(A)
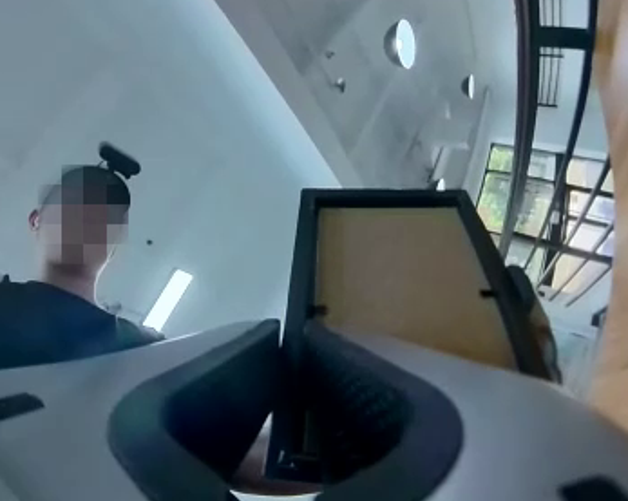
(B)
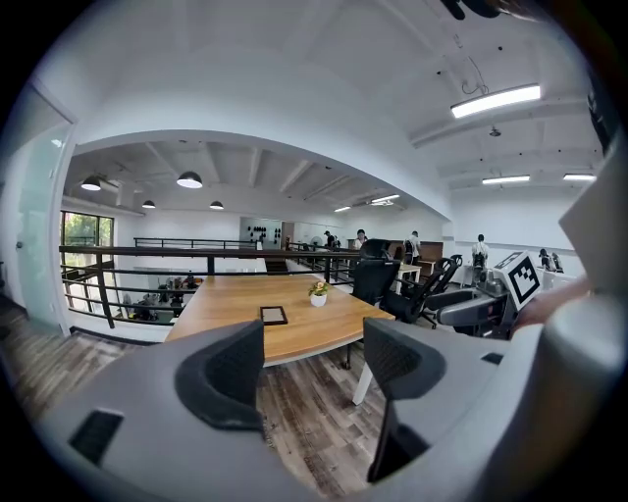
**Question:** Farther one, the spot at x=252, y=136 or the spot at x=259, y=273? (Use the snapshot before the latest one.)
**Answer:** The spot at x=259, y=273.

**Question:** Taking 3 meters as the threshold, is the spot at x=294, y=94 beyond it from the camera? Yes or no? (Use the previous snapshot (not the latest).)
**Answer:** No.

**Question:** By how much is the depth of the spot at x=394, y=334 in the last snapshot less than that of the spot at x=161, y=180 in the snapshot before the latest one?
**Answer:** 2.21 meters.

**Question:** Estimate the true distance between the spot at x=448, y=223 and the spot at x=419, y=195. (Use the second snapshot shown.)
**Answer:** 2.56 meters.

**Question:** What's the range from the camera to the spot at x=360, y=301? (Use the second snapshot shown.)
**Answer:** 0.90 meters.

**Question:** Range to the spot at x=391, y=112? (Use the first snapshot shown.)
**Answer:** 4.24 meters.

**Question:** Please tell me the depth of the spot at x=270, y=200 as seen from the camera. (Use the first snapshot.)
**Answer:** 3.04 meters.

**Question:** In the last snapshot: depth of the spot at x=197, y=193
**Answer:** 4.37 meters.

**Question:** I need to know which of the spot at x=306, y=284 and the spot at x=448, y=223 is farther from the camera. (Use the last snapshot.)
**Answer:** The spot at x=448, y=223.

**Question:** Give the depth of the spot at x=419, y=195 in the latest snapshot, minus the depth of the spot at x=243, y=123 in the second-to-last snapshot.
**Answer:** 0.59 meters.

